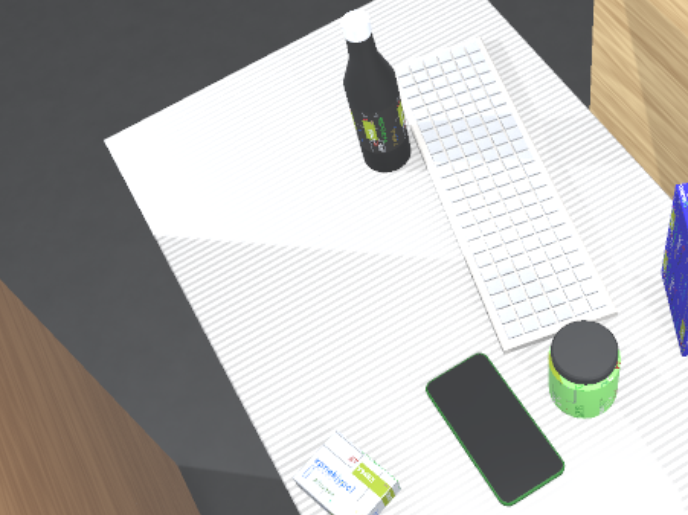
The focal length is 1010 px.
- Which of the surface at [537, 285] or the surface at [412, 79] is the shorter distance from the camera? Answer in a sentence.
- In this photo, of the surface at [537, 285] and the surface at [412, 79], the one closer to the camera is the surface at [537, 285].
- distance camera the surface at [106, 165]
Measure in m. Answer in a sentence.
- Relative to the camera, the surface at [106, 165] sits at a depth of 2.590 m.
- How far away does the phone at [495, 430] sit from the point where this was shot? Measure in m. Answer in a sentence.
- The estimated depth of the phone at [495, 430] from the camera is 1.033 m.
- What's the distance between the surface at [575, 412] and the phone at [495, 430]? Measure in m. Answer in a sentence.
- Between the surface at [575, 412] and the phone at [495, 430], the distance is 0.084 m.
